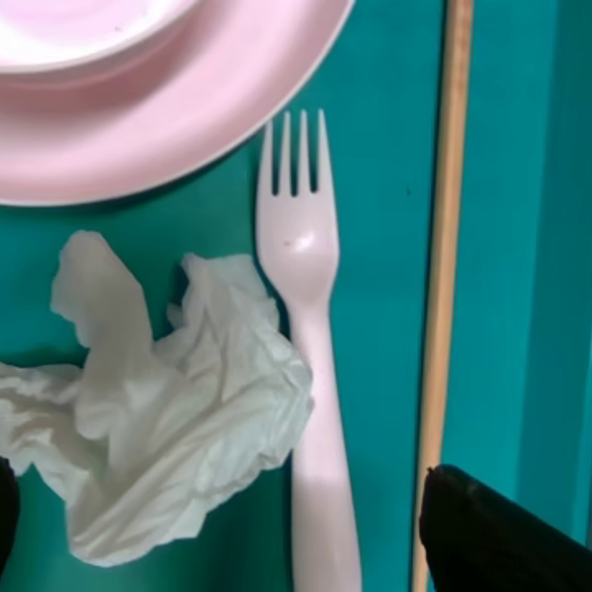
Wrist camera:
Lining my fingers up with the fork @ (306, 329) takes a sideways move of 26 millimetres to the right.
Looking down the gripper's axis, the fingertips are behind the fork @ (306, 329) by 70 millimetres.
Only counting the approach direction, the tray napkin @ (138, 430) is forward of the fingertip plane by 31 millimetres.
Relative to the jaws, the side-to-side position of the tray napkin @ (138, 430) is 19 millimetres to the left.
